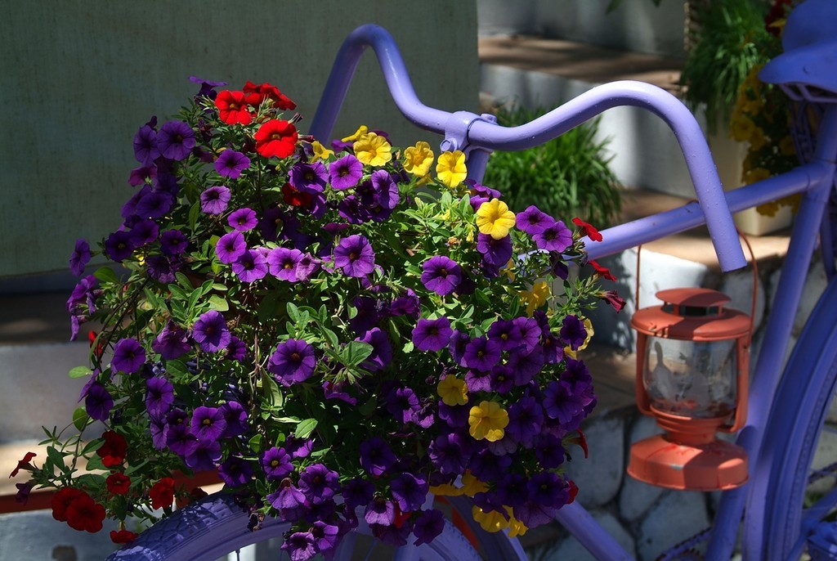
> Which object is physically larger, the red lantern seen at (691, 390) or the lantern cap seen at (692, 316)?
red lantern
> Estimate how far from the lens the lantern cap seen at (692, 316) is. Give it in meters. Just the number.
1.97
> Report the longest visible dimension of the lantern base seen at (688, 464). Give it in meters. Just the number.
0.15
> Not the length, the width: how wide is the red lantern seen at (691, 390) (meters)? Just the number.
0.14
